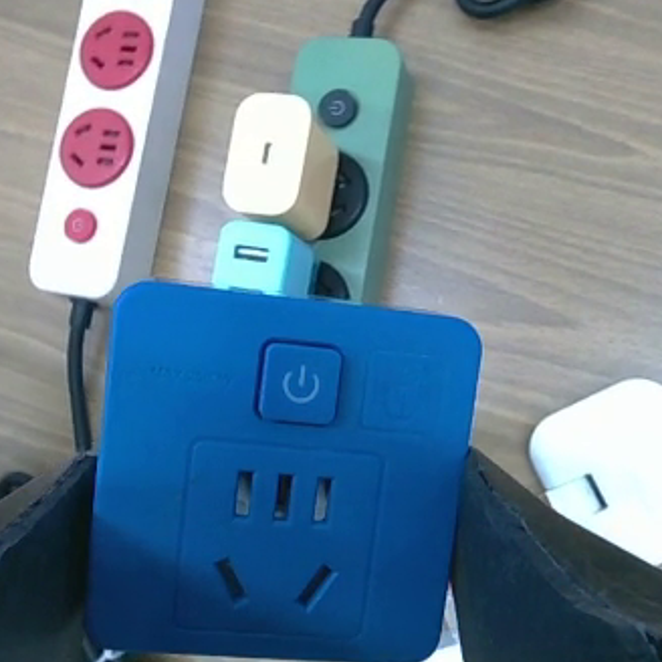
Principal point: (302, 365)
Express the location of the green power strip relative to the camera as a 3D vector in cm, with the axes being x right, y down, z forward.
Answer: (2.1, -11.4, 31.9)
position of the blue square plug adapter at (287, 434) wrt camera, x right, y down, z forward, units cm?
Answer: (-0.2, 1.1, 12.7)
